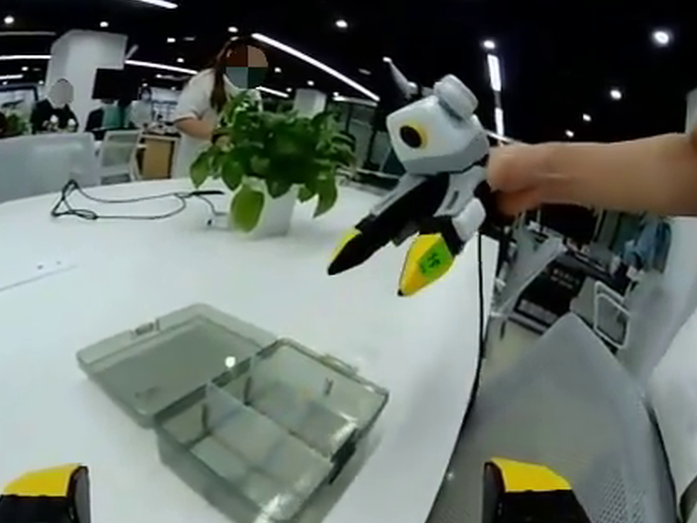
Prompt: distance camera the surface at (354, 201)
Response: about 155.9 cm

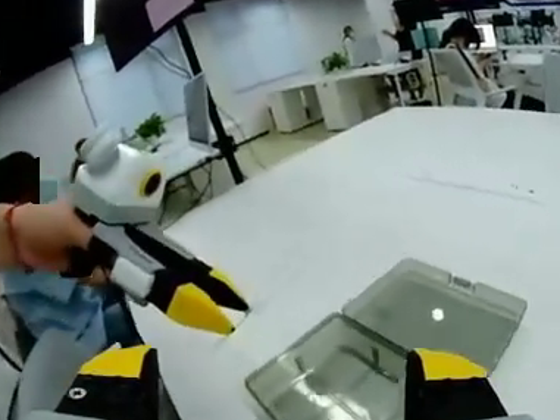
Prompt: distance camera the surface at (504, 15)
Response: about 388.8 cm

